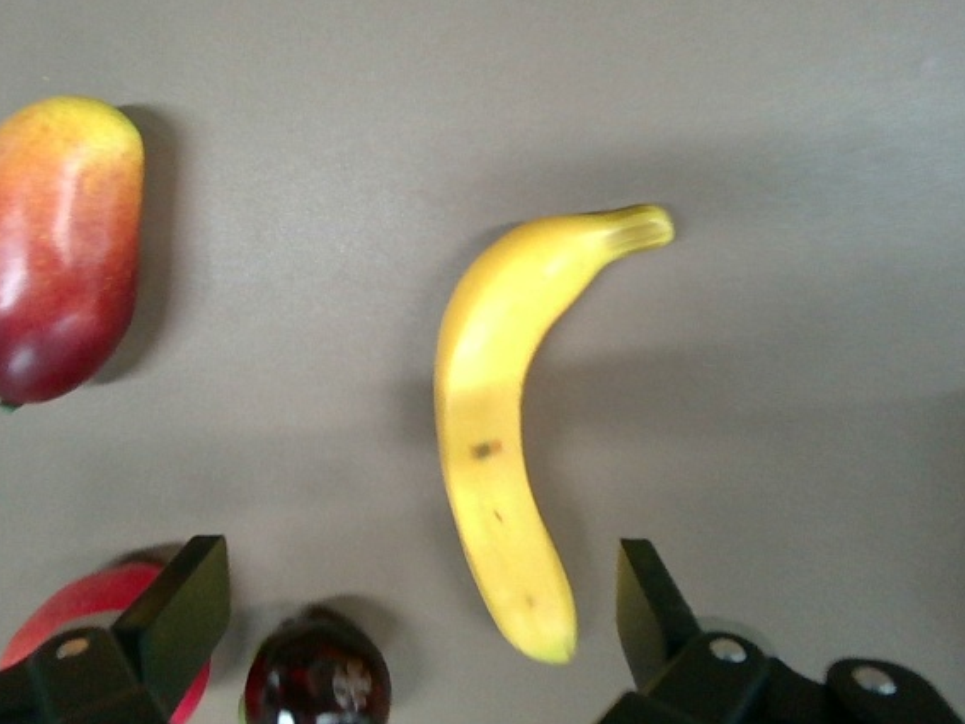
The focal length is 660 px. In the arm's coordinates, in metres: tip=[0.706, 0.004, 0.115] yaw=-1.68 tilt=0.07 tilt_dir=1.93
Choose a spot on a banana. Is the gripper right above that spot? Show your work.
Banana: at (508, 421)
Where the gripper would land: (448, 465)
Offset right in the image ≈ 0.022 m
Offset up in the image ≈ 0.016 m
Image right, in the arm's axes = (cos(yaw), sin(yaw)) = (cos(-1.68), sin(-1.68)) = (-0.109, -0.994)
Image up, in the arm's axes = (-sin(yaw), cos(yaw)) = (0.994, -0.109)
Move = offset right * image right + offset up * image up = 0.022 * (-0.109, -0.994) + 0.016 * (0.994, -0.109) = (0.014, -0.024) m
New position = tip + move = (0.706, 0.004) + (0.014, -0.024) = (0.720, -0.020) m
Length of the move = sqrt(0.014^2 + (-0.024)^2) = 0.028 m
Lined up (within 0.02 m)? 0.028 >= 0.02, so no
